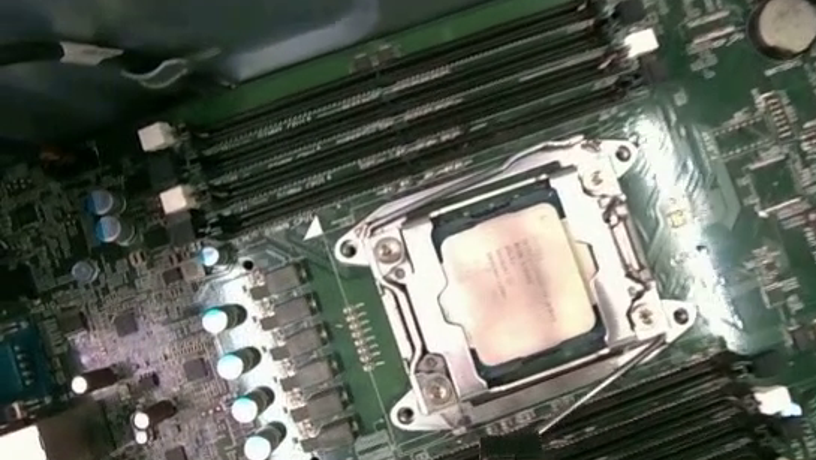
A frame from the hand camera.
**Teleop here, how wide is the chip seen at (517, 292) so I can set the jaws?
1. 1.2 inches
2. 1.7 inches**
2

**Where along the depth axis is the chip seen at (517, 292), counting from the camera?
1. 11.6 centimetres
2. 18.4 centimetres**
2

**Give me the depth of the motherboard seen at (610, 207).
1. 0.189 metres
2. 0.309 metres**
1

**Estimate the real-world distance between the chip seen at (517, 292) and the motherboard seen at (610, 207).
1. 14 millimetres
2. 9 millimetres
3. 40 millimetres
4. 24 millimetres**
3

